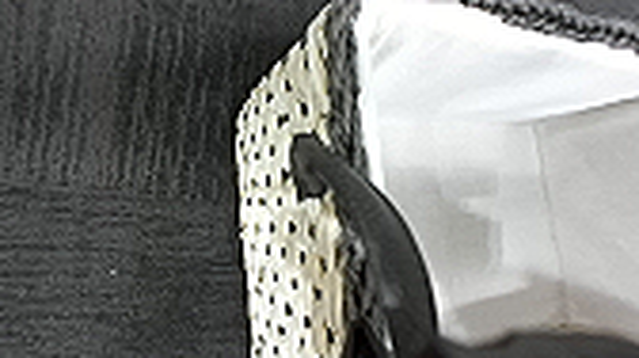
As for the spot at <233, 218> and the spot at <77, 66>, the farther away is the spot at <233, 218>.
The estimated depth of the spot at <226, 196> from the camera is 0.325 metres.
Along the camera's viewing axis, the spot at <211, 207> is 0.320 metres out.
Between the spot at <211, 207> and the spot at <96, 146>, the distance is 0.105 metres.
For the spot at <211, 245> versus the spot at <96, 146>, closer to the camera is the spot at <96, 146>.
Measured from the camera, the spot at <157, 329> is 0.310 metres away.
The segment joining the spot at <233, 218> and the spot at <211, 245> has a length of 0.033 metres.
